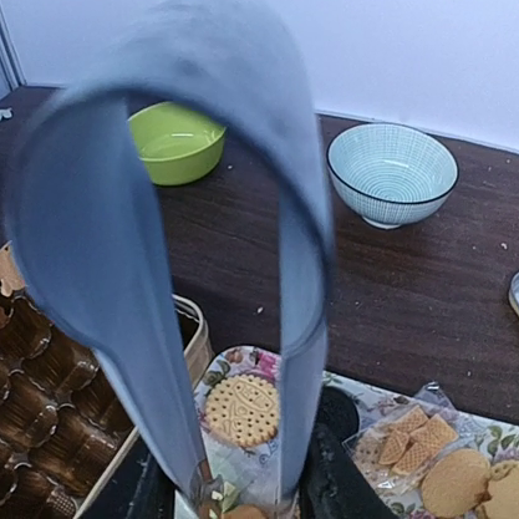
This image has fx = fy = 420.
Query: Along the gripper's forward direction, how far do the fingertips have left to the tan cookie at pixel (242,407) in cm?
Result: 11.1 cm
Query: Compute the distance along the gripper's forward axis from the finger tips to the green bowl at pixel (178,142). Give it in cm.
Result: 38.7 cm
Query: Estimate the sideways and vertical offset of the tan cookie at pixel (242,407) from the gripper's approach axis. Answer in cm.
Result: 0.5 cm right; 11.5 cm down
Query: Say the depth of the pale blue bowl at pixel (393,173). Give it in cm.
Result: 36.5 cm
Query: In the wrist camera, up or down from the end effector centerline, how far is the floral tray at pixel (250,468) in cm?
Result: 12.9 cm down
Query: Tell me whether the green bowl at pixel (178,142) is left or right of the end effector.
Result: left
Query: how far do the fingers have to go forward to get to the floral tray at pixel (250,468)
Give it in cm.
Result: 7.5 cm
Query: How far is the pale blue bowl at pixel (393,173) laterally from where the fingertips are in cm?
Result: 14.7 cm right
